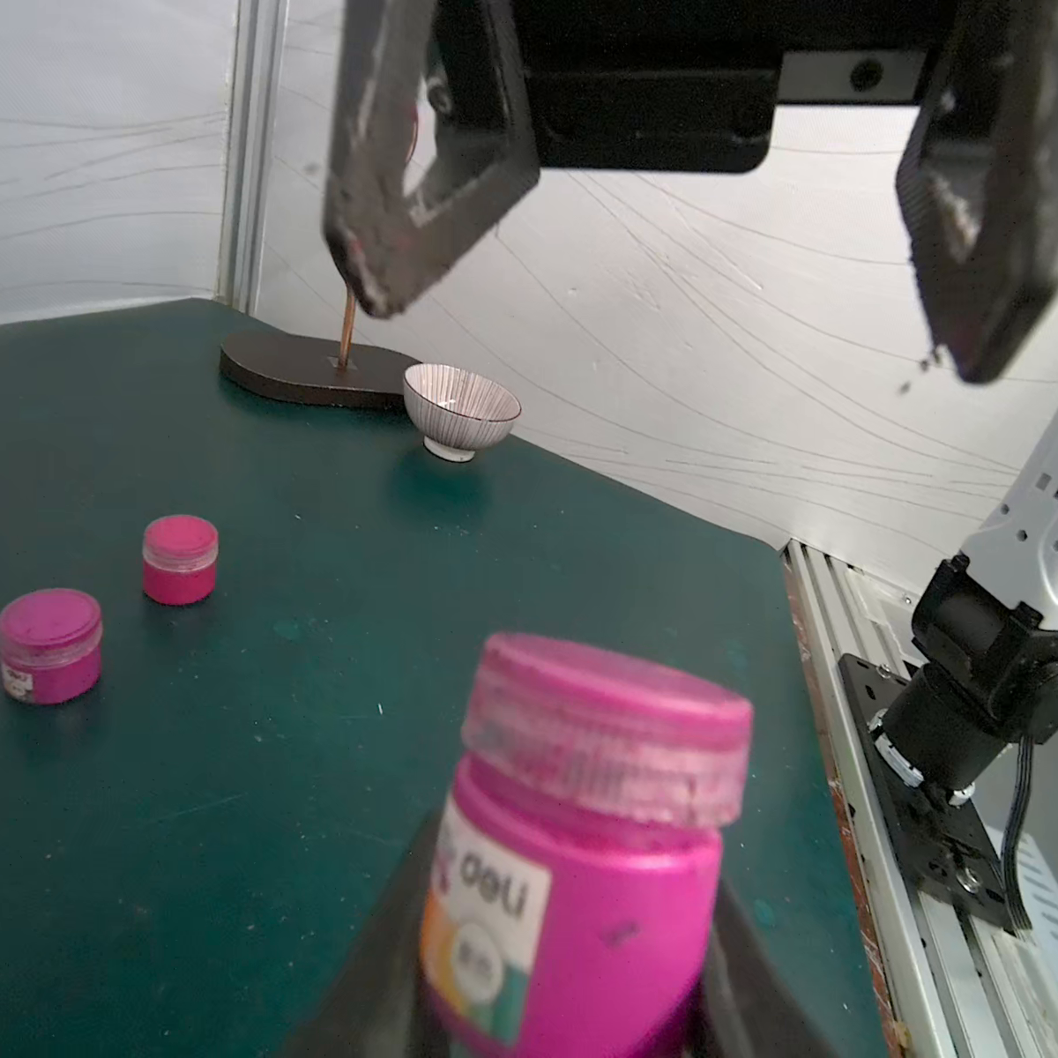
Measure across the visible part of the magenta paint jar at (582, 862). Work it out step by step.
True span ≈ 3.2 cm
Opposite edges: (440, 830), (716, 892)
Apparent span = √((716 − 440)² + (892 − 830)²) = 283 px
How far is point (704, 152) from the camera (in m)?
0.122
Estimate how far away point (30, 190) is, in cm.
47.9
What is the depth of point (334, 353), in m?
0.626
